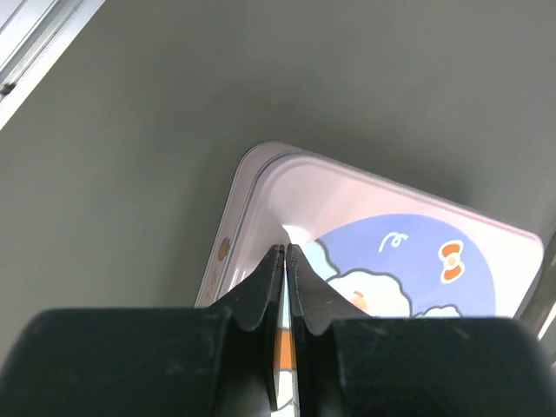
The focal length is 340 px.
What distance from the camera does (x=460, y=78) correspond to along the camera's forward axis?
220mm

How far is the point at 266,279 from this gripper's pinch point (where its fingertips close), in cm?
4.7

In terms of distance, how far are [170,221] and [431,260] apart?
0.14 metres

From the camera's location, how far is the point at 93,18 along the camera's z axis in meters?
0.16

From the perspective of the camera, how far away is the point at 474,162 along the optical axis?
0.24m

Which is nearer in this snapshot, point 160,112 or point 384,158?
point 160,112

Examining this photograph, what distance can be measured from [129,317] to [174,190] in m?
0.17

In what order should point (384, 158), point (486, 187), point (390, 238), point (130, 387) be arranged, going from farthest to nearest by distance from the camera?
point (486, 187), point (384, 158), point (390, 238), point (130, 387)

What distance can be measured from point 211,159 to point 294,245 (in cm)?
8.0

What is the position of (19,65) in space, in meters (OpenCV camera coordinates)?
(-0.128, -0.070, 0.163)

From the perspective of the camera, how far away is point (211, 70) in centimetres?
18.0

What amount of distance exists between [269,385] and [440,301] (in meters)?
0.13

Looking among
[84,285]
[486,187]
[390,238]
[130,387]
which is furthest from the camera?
[486,187]

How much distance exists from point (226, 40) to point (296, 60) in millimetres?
40

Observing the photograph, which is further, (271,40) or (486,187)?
(486,187)

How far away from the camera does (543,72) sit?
0.24m

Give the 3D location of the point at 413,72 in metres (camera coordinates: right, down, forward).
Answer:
(0.082, -0.085, 0.211)

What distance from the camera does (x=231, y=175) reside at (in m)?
0.20

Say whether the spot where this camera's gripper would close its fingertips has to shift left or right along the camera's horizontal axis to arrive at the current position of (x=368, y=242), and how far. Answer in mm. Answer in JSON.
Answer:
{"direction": "right", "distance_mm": 40}

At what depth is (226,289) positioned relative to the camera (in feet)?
0.50

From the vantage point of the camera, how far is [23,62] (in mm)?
163

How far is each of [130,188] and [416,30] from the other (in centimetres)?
19.1

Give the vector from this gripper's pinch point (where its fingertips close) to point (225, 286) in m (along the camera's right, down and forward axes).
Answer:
(-0.026, 0.015, 0.003)

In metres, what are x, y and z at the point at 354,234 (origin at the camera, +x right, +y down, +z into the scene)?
(0.033, 0.012, 0.159)

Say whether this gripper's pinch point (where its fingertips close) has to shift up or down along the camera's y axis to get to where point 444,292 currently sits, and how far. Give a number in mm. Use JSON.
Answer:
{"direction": "down", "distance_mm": 26}

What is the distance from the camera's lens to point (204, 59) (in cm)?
17.7

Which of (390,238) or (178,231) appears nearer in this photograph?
(390,238)
